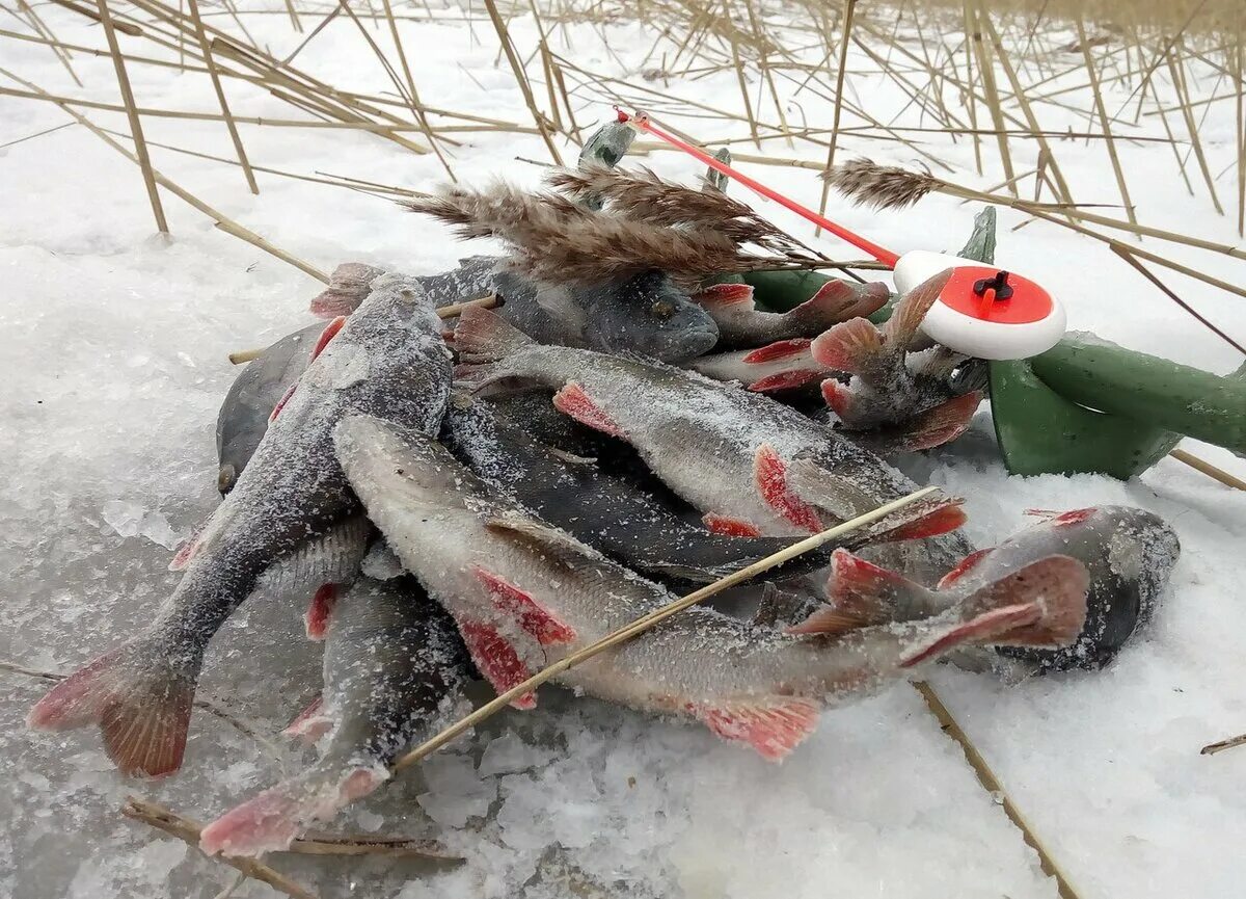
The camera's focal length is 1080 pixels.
Estimate the physical length of the pile of fish from the picture. (Unit: centimetres)
44.6

What is the distance between the pile of fish near (596,526) and the ice fishing rod near (962,300), measured point to point? (Unit: centimetres)
18.6

Estimate how far from the lens the pile of fish is. (Unit: centimetres)
44.1

